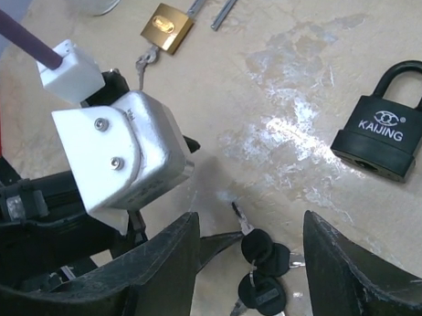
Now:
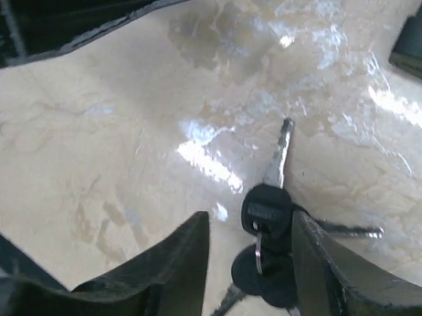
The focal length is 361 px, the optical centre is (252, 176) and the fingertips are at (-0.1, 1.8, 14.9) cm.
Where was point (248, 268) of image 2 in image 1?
[248, 286]
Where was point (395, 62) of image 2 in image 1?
[336, 155]
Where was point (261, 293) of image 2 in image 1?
[256, 307]
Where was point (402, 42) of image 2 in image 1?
[335, 143]
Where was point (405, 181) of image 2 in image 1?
[349, 229]
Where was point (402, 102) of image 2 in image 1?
[345, 179]
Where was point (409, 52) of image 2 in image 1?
[339, 149]
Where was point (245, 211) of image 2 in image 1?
[247, 246]
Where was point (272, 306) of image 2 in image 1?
out of view
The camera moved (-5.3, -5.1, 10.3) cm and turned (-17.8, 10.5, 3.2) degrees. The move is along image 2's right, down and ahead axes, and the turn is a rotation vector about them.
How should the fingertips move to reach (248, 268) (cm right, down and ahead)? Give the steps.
Match in image 1: (248, 286)
Lens distortion: small
Corrected for the turn = (248, 286) rotated by (17.8, -10.5, -3.2) degrees = (185, 173)
Shift in y = 173 - 268 = -95 px
Pixels from centre = 173 - 176 = -3 px
Depth = (focal length * move down - pixels from centre * move ahead) / shift = (361 * (-5.1) - (-3) * 10.3) / (-95) = (-1841.1 - (-30.9)) / (-95) = -1810.2 / (-95) = 19.1 cm
Right of the camera = (x - centre x) * depth / focal length = (248 - 252) * 19.1 / 361 = -0.2 cm
Down from the camera = (y - centre y) * depth / focal length = (268 - 176) * 19.1 / 361 = 4.9 cm
Offset = (right, down, depth) - fingertips = (-0.2, 4.9, 19.1) - (-0.1, 1.8, 14.9) = (-0.1, 3.1, 4.2) cm
Is that point where the fingertips would close? no
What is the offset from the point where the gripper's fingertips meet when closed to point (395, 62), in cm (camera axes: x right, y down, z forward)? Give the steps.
Match in image 1: (336, 155)
Lens distortion: small
Corrected for the turn = (336, 155) rotated by (17.8, -10.5, -3.2) degrees = (267, 35)
Shift in x = 267 - 395 = -128 px
Pixels from centre = 267 - 252 = 15 px
Depth = (focal length * move right - pixels from centre * move ahead) / shift = (361 * (-5.3) - 15 * 10.3) / (-128) = (-1913.3 - 154.5) / (-128) = -2067.8 / (-128) = 16.2 cm
Right of the camera = (x - centre x) * depth / focal length = (395 - 252) * 16.2 / 361 = 6.4 cm
Down from the camera = (y - centre y) * depth / focal length = (62 - 176) * 16.2 / 361 = -5.1 cm
Offset = (right, down, depth) - fingertips = (6.4, -5.1, 16.2) - (-0.1, 1.8, 14.9) = (6.5, -6.9, 1.3) cm
Is that point where the fingertips would close? no
